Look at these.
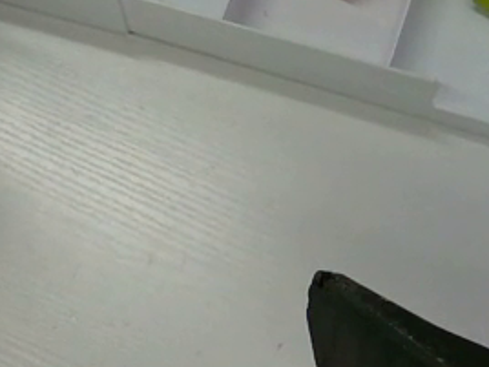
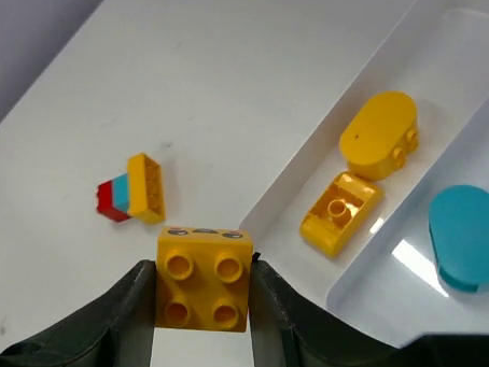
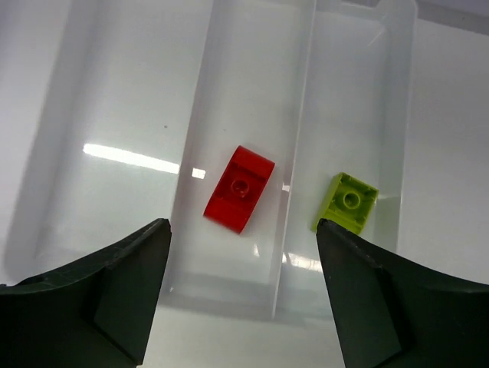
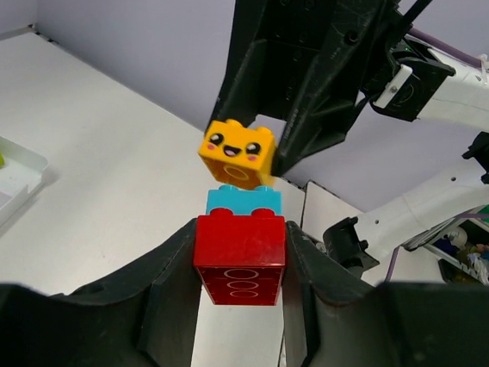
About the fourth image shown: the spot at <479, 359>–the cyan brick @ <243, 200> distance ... 110 mm
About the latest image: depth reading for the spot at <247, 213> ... 133 mm
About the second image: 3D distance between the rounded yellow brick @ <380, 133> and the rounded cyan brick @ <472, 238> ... 94 mm
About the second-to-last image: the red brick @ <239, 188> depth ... 221 mm
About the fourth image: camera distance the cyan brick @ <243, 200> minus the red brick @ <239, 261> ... 26 mm
